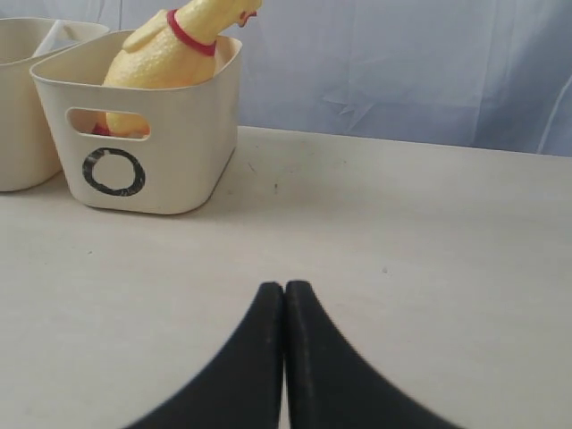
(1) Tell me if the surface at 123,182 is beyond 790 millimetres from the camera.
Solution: No
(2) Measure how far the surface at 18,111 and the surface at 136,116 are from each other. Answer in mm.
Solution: 151 millimetres
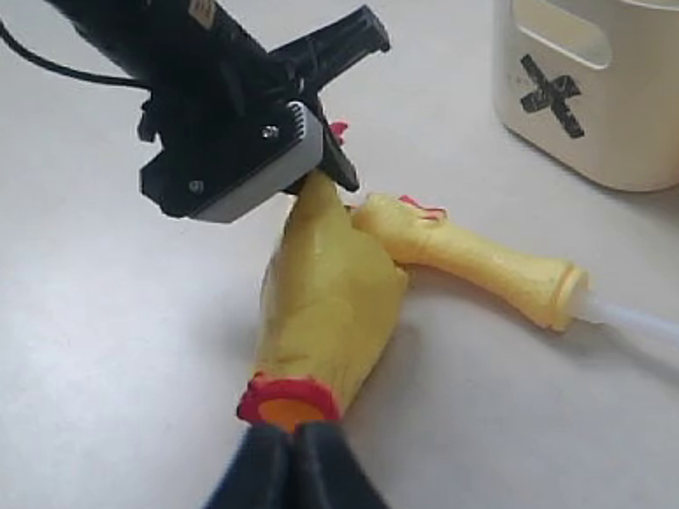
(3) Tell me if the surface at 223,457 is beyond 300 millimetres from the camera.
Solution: Yes
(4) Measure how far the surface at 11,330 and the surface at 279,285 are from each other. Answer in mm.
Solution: 206 millimetres
